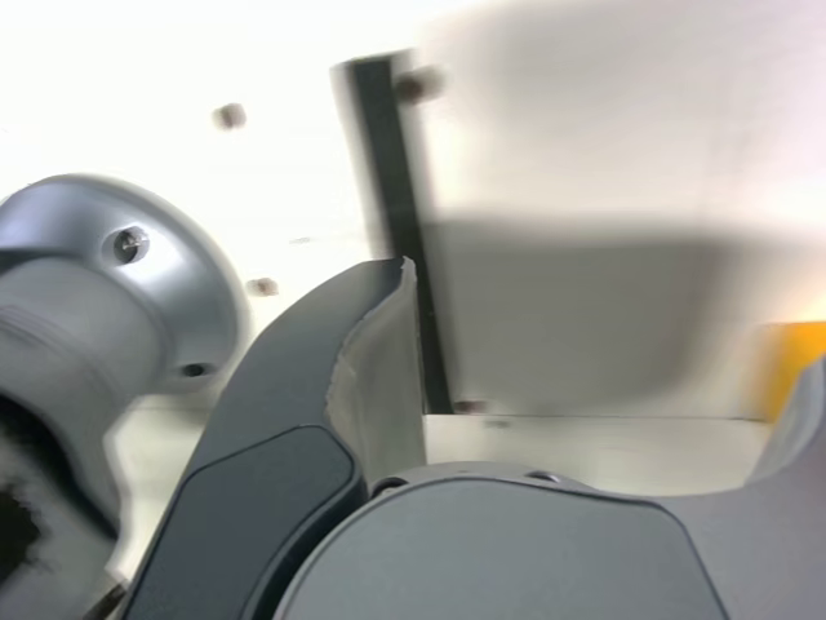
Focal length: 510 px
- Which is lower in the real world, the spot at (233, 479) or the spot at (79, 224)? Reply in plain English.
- It's the spot at (79, 224).
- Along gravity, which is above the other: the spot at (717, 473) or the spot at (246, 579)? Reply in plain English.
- The spot at (246, 579) is higher.
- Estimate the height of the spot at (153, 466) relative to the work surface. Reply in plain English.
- Its height is 0.0 centimeters.
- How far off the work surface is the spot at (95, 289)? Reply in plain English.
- Its height is 3.3 centimeters.
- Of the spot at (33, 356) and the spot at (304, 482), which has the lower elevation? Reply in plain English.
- It's the spot at (33, 356).
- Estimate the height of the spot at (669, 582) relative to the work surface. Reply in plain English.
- It's 13.0 centimeters up.
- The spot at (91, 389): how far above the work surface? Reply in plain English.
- Its height is 6.2 centimeters.
